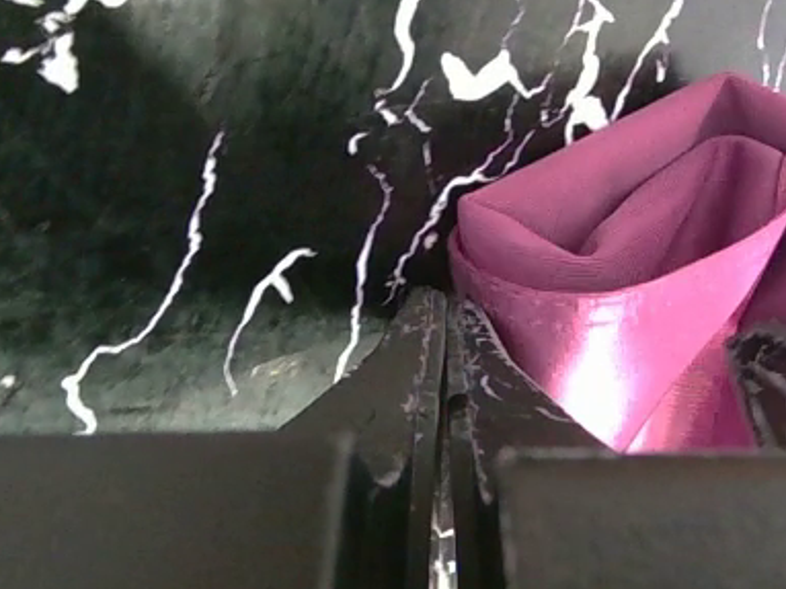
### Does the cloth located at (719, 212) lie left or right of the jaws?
right

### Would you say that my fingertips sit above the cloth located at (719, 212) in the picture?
no

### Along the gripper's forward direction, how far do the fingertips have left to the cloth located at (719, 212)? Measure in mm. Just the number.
22

